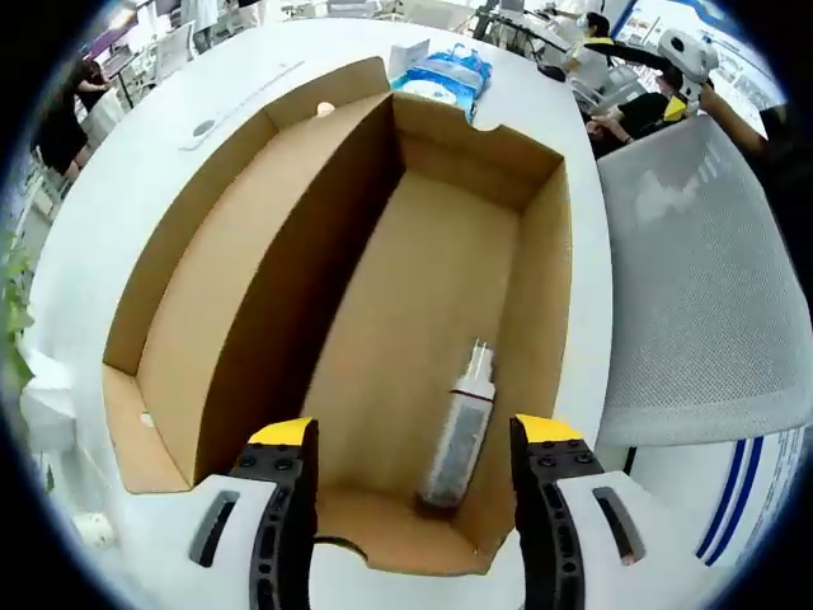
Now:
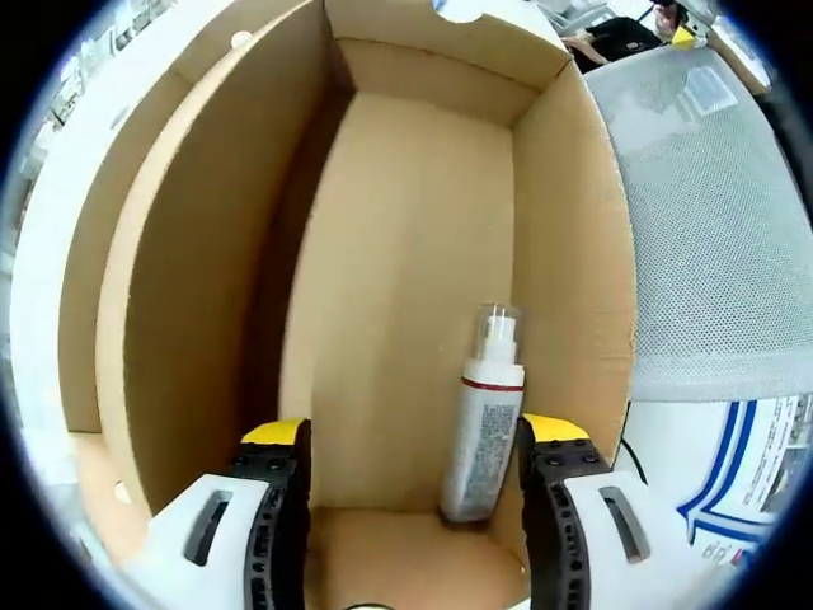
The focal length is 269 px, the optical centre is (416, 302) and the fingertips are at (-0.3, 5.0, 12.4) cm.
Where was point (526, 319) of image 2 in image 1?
[503, 353]
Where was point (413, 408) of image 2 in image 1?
[410, 410]
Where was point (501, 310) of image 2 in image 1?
[482, 343]
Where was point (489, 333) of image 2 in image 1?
[472, 358]
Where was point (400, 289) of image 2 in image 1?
[415, 321]
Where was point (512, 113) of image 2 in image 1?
[520, 200]
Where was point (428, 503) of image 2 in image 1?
[408, 486]
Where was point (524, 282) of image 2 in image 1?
[508, 325]
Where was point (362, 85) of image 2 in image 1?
[410, 165]
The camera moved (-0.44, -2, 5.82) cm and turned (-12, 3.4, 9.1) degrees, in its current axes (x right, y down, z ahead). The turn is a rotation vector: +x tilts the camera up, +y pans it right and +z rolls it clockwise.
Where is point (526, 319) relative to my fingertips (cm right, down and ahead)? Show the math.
Same point in image 1: (503, 353)
Lens distortion: small
With the camera's turn undone = (503, 353) rotated by (12, -3.4, -9.1) degrees = (487, 283)
Disparity in x = 487 − 526 = -39 px
Pixels from centre = 487 − 416 = 71 px
Depth = (focal length × move right − pixels from centre × move ahead) ÷ disparity = (269 × (-0.44) − 71 × 5.82) ÷ (-39) = (-118.36 − 413.22) ÷ (-39) = -531.58 ÷ (-39) = 13.6 cm
Right of the camera ≈ 6.0 cm
Down from the camera ≈ 0.9 cm
Offset = (right, down, depth) − fingertips = (6.0, 0.9, 13.6) − (-0.3, 5.0, 12.4) = (6.3, -4.1, 1.2) cm
Between the fingers? no
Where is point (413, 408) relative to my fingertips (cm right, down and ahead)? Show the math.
Same point in image 1: (410, 410)
Lens distortion: small
With the camera's turn undone = (410, 410) rotated by (12, -3.4, -9.1) degrees = (407, 350)
Disparity in y = 350 − 408 = -58 px
Pixels from centre = 350 − 302 = 48 px
Depth = (focal length × move down − pixels from centre × move ahead) ÷ disparity = (269 × (-2) − 48 × 5.82) ÷ (-58) = (-538 − 279.36) ÷ (-58) = -817.36 ÷ (-58) = 14.1 cm
Right of the camera ≈ -0.1 cm
Down from the camera ≈ 5.9 cm
Offset = (right, down, depth) − fingertips = (-0.1, 5.9, 14.1) − (-0.3, 5.0, 12.4) = (0.2, 0.9, 1.7) cm
Between the fingers? no
